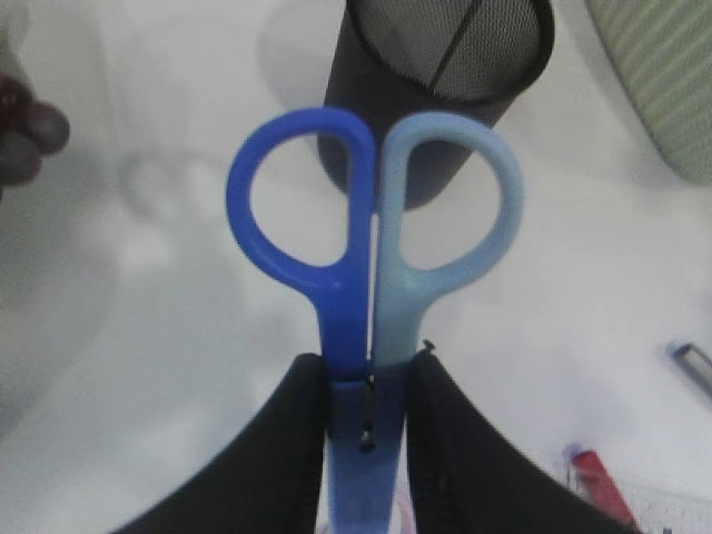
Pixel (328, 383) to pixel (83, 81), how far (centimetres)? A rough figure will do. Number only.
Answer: 25
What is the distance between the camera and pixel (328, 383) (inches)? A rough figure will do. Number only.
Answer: 4
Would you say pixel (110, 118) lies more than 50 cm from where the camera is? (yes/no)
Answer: no
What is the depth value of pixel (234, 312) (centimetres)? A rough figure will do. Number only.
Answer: 26
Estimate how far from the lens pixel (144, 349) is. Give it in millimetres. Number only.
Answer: 250
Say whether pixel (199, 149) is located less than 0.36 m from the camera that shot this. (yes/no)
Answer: yes
